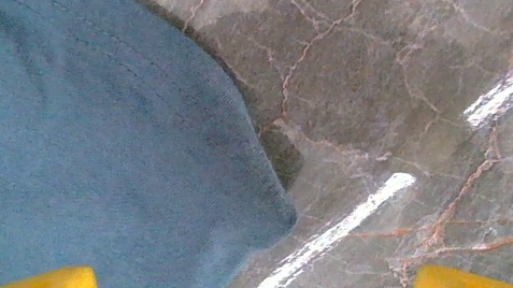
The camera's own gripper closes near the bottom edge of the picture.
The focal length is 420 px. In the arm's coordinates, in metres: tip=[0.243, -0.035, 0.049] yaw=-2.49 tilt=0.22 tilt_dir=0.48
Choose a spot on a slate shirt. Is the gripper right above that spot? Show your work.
Slate shirt: at (33, 109)
Spot straight below the gripper: (273, 222)
Offset right in the picture ≈ -0.077 m
Offset up in the picture ≈ 0.024 m
Picture right, in the arm's axes = (cos(yaw), sin(yaw)) = (cos(-2.49), sin(-2.49)) = (-0.795, -0.606)
Picture up, in the arm's axes = (-sin(yaw), cos(yaw)) = (0.606, -0.795)
Move = offset right * picture right + offset up * picture up = -0.077 * (-0.795, -0.606) + 0.024 * (0.606, -0.795) = (0.076, 0.028) m
Goal = tip + move = (0.243, -0.035) + (0.076, 0.028) = (0.319, -0.007) m
Length of the move = sqrt(0.076^2 + 0.028^2) = 0.081 m
Lined up (within 0.02 m)? 0.081 >= 0.02, so no
